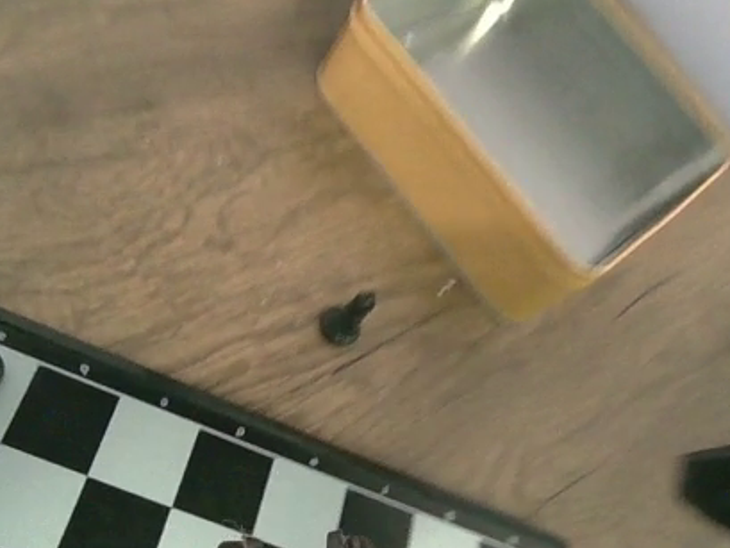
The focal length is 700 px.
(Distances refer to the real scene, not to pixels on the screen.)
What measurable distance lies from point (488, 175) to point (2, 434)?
0.236 m

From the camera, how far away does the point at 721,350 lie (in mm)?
449

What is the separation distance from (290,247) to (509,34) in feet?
0.829

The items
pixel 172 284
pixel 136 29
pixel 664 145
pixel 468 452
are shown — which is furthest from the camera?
pixel 664 145

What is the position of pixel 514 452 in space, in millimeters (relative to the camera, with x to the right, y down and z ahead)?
(72, 86, 341)

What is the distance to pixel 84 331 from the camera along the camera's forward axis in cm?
27.0

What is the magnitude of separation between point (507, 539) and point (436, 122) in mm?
194

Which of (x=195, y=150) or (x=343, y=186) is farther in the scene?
(x=343, y=186)

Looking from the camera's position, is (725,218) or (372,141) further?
(725,218)

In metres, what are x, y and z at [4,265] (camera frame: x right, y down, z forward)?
(-0.144, -0.004, 0.267)

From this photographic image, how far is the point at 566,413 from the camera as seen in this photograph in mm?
367

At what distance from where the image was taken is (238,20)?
391 millimetres

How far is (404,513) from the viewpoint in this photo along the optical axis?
28.0 cm

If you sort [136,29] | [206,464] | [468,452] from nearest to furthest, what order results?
[206,464]
[468,452]
[136,29]

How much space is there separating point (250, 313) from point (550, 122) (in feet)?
0.878

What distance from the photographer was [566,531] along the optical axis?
333mm

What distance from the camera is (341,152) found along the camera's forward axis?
38.0cm

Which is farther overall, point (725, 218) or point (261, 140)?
point (725, 218)

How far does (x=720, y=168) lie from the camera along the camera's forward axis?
430mm

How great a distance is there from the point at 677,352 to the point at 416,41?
0.793ft

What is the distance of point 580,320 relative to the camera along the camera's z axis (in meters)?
0.404

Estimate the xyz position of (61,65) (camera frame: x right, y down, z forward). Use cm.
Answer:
(-14.4, -9.9, 32.5)

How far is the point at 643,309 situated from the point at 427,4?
0.720 ft
